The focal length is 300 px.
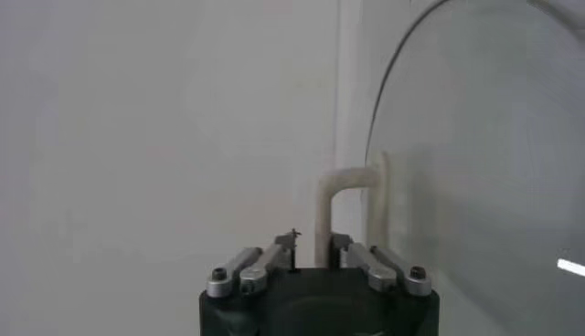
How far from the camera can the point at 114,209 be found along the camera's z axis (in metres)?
0.497

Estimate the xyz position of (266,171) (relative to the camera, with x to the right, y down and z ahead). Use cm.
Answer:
(-4.5, -0.3, 52.1)

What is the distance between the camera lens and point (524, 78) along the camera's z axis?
0.502 ft

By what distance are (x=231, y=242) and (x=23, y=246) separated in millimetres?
333

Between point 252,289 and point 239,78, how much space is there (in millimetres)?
426

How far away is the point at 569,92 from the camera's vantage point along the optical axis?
0.428 feet

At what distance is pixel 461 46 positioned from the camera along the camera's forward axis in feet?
0.675

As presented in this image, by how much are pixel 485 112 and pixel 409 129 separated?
103mm

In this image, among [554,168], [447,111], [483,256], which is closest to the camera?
[554,168]

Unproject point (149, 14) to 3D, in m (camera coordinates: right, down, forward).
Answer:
(-0.235, -0.260, 0.490)

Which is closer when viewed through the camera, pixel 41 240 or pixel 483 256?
pixel 483 256

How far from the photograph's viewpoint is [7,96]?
472mm

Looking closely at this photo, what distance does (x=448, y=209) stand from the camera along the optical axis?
0.717 ft

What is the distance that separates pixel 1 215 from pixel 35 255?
80mm

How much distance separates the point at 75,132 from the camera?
485 millimetres

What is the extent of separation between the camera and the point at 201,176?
1.672 feet

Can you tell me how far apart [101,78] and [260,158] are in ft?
0.944

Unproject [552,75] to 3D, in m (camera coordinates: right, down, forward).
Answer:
(0.120, -0.045, 0.138)

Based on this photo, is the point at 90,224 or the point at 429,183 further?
the point at 90,224

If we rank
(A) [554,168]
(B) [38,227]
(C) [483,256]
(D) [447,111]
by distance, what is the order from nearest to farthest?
(A) [554,168] < (C) [483,256] < (D) [447,111] < (B) [38,227]

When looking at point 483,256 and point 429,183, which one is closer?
point 483,256

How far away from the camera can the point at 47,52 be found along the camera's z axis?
1.564 ft

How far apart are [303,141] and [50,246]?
45.3 cm
